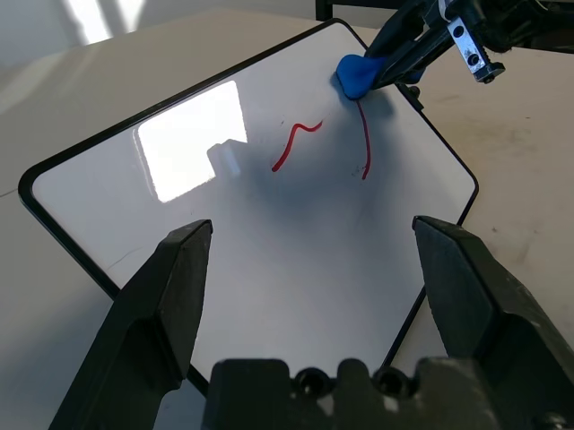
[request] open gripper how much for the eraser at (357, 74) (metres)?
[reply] 0.03
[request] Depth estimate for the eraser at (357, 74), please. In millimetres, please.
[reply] 290
